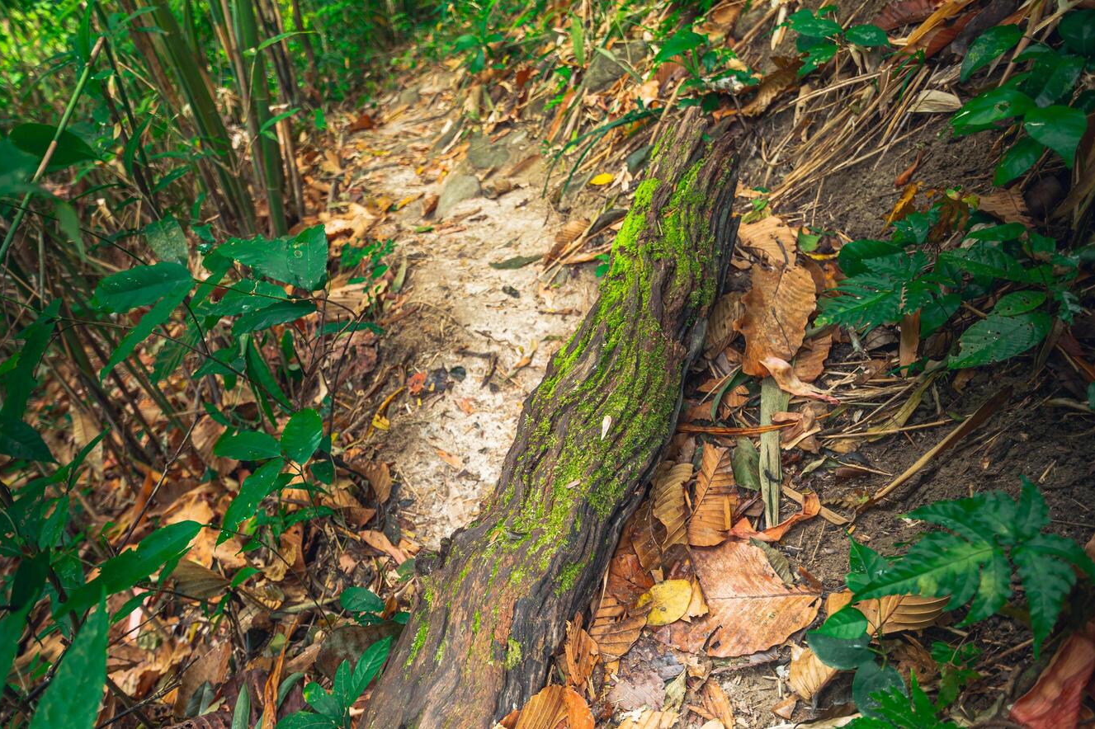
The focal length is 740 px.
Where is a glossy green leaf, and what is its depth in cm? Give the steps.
Pixel: (77, 679)
Opposite edges: (58, 728), (104, 602)
Size in the image = √((104 - 58)² + (728 - 602)²) = 134 px
True size ≈ 9.3 cm
Depth = focal length × true size / size in the image = 740 × 9.3 / 134 = 51.4 cm
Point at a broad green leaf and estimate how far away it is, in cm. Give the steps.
Pixel: (133, 565)
Opposite edges: (55, 615), (200, 524)
Size in the image = √((200 - 55)² + (615 - 524)²) = 171 px
True size ≈ 14.9 cm
Depth = focal length × true size / size in the image = 740 × 14.9 / 171 = 64.5 cm
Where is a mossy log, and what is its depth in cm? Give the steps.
Pixel: (571, 459)
Opposite edges: (435, 726), (731, 138)
Size in the image = √((731 - 435)² + (726 - 138)²) = 658 px
True size ≈ 91.5 cm
Depth = focal length × true size / size in the image = 740 × 91.5 / 658 = 102.9 cm
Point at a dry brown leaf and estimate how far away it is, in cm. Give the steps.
Pixel: (742, 604)
Opposite edges: (663, 629), (818, 595)
Size in the image = √((818 - 663)² + (629 - 595)²) = 159 px
True size ≈ 19.7 cm
Depth = focal length × true size / size in the image = 740 × 19.7 / 159 = 91.7 cm
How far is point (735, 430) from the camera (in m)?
1.08
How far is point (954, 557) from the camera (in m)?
0.67
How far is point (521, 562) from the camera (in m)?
0.95
